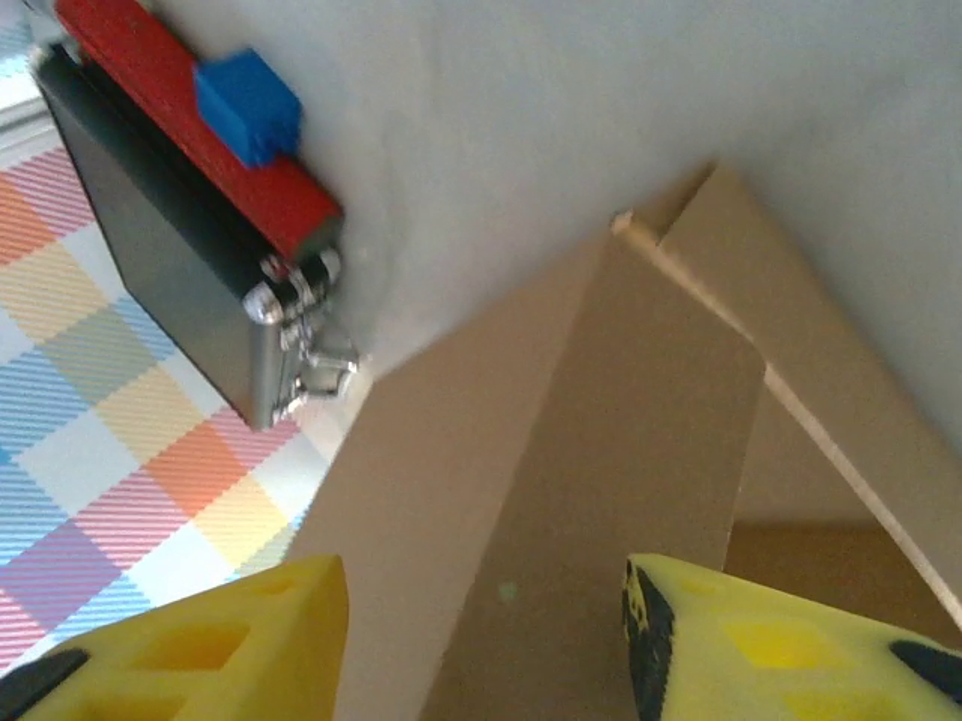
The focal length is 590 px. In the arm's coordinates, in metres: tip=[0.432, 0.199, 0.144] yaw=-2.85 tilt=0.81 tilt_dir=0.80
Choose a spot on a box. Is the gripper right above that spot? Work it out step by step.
Box: pixel (602, 451)
Spot straight below the gripper: (554, 507)
Offset right in the picture: about -0.002 m
Offset up in the picture: about -0.002 m
Picture right, in the arm's axes = (cos(yaw), sin(yaw)) = (cos(-2.85), sin(-2.85)) = (-0.958, -0.287)
Picture up, in the arm's axes = (-sin(yaw), cos(yaw)) = (0.287, -0.958)
Move = offset right * picture right + offset up * picture up = -0.002 * (-0.958, -0.287) + (-0.002) * (0.287, -0.958) = (0.001, 0.002) m
Goal = tip + move = (0.432, 0.199) + (0.001, 0.002) = (0.433, 0.201) m
Length of the move = sqrt(0.001^2 + 0.002^2) = 0.002 m
Lined up (within 0.02 m)? 0.002 < 0.02, so yes
